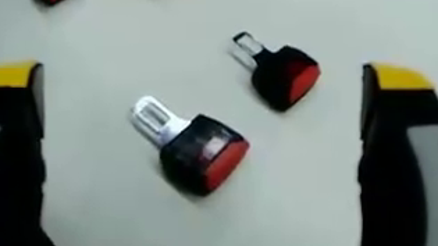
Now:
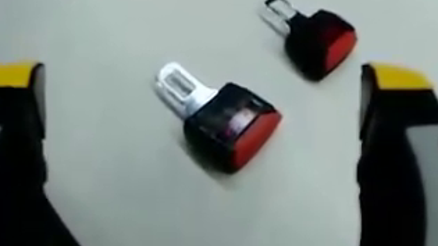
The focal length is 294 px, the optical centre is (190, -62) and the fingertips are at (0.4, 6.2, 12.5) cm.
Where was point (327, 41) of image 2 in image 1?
[291, 75]
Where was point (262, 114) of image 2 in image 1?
[231, 143]
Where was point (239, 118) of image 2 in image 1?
[211, 146]
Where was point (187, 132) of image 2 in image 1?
[162, 159]
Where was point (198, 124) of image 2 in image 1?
[173, 151]
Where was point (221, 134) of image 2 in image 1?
[195, 160]
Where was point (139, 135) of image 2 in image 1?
[118, 162]
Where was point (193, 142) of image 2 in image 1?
[168, 168]
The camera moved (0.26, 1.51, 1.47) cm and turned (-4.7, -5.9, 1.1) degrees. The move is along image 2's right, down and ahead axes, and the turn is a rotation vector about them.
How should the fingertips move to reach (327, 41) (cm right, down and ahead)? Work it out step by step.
Match in image 1: (291, 75)
Lens distortion: too large to triangulate
Depth by eye: about 19.0 cm
Right of the camera: about 10.1 cm
Down from the camera: about 7.5 cm
Offset = (right, down, depth) - fingertips = (10.1, 7.5, 19.0) - (0.4, 6.2, 12.5) = (9.7, 1.3, 6.5) cm
Is that point where the fingertips would close? no
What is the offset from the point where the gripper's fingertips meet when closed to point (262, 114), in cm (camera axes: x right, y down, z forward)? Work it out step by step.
Match in image 1: (231, 143)
Lens distortion: too large to triangulate
Depth by eye: about 14.6 cm
Right of the camera: about 4.2 cm
Down from the camera: about 10.3 cm
Offset = (right, down, depth) - fingertips = (4.2, 10.3, 14.6) - (0.4, 6.2, 12.5) = (3.8, 4.1, 2.1) cm
Is that point where the fingertips would close? no
